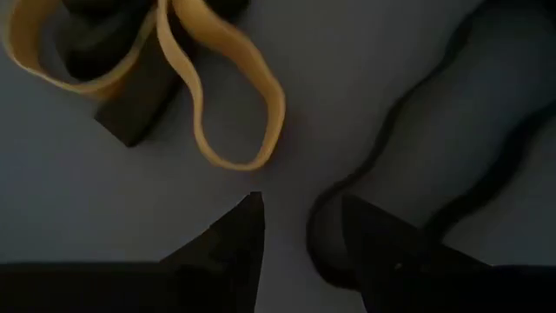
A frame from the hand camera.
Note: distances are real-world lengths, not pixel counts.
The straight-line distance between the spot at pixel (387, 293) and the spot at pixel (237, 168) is 71 millimeters.
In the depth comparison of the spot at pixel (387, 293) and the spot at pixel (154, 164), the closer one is the spot at pixel (387, 293).
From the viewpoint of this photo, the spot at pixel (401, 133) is 126 millimeters away.
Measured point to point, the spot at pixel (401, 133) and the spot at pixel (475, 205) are 45 millimeters apart.
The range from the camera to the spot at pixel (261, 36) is 134 millimeters.
